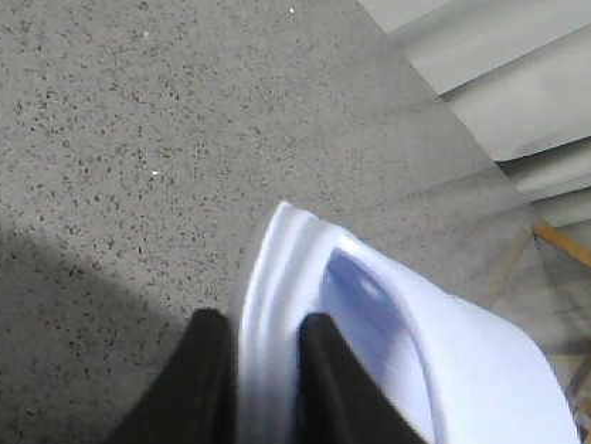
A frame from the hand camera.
Operator: Taking 2000 millimeters as the threshold, is the spot at pixel (503, 97) beyond it from the camera?
Robot: No.
Operator: The spot at pixel (220, 378) — depth? Roughly is fine.
Robot: About 94 millimeters.
Operator: farther from camera: the spot at pixel (442, 368) or the spot at pixel (257, 158)?
Robot: The spot at pixel (257, 158).
Operator: Give the depth of the spot at pixel (112, 355) relative to the camera. Roughly is fine.
Robot: About 291 millimeters.
Operator: What margin of depth does the spot at pixel (553, 217) have over the spot at pixel (396, 182)? Roughly is fine.
Robot: About 493 millimeters.
